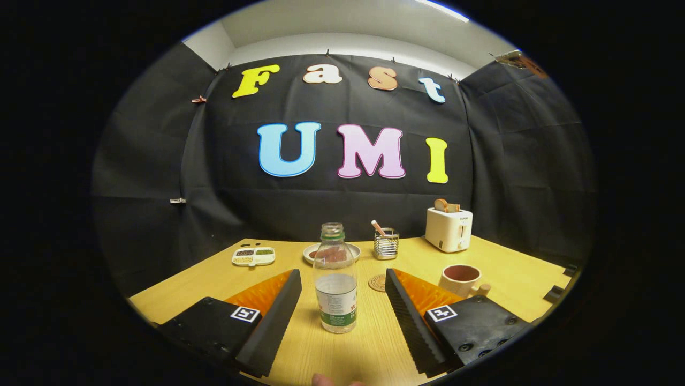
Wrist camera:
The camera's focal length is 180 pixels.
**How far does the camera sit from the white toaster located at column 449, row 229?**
Roughly 54.9 centimetres.

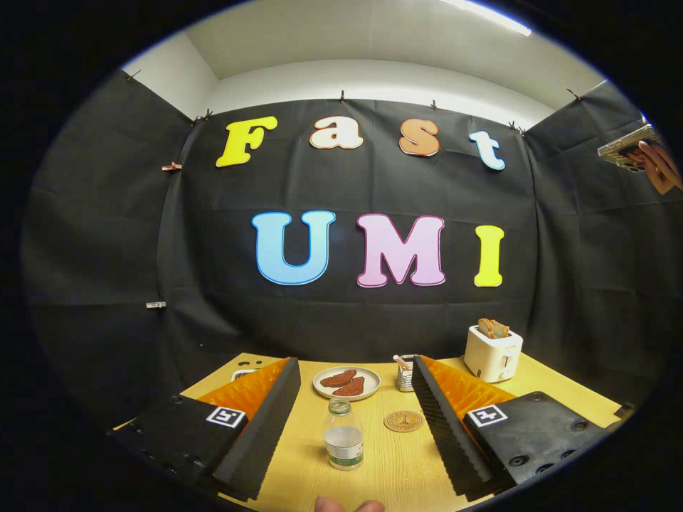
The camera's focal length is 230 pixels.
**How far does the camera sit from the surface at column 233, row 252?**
Roughly 84.4 centimetres.

